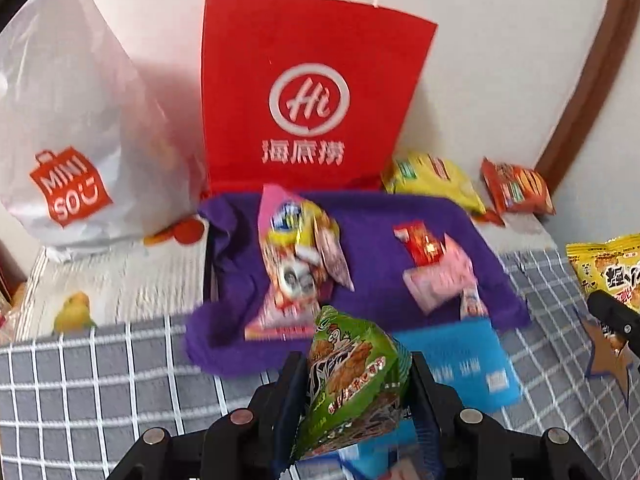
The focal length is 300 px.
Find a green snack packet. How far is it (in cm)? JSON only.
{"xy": [351, 398], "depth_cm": 8.7}
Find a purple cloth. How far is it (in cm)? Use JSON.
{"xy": [375, 232], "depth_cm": 38.2}
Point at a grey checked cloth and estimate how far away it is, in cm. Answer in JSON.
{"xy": [116, 384], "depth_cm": 19.6}
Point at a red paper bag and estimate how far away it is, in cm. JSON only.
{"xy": [312, 90], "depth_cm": 26.1}
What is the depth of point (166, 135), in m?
0.259
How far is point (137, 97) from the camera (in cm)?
19.7
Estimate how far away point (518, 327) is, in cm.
34.2
